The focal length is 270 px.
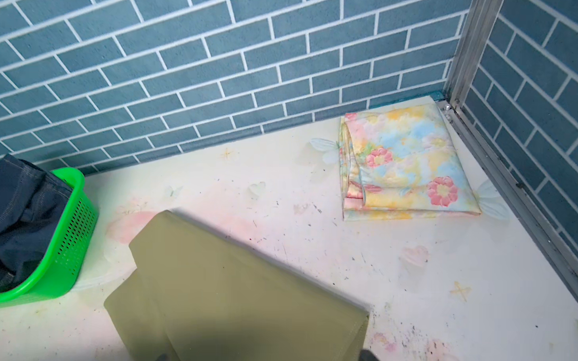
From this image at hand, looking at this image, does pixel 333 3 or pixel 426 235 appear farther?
pixel 333 3

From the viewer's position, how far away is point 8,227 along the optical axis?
46.7 cm

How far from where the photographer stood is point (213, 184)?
0.57 meters

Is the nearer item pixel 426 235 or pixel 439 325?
pixel 439 325

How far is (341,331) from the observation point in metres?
0.34

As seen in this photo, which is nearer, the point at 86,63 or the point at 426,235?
the point at 426,235

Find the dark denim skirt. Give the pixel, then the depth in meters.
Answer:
(5, 227), 0.462 meters

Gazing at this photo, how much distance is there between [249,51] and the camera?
0.54 metres

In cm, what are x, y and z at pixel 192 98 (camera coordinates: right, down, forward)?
(-21.4, -16.6, 58.8)

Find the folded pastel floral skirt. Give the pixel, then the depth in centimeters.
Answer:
(405, 164), 50.0 centimeters

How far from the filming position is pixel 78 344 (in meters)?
0.39

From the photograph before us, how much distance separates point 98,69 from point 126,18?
120 millimetres

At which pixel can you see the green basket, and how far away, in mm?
[66, 251], 441 mm

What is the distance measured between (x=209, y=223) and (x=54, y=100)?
1.392 feet

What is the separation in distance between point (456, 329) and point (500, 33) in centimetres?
48.2

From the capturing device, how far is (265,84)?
59.3cm

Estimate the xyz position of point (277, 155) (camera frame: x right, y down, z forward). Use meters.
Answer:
(-0.027, -0.048, 0.596)

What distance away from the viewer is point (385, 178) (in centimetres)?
49.2

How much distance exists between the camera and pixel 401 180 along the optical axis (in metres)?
0.48

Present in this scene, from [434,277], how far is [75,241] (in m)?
0.62
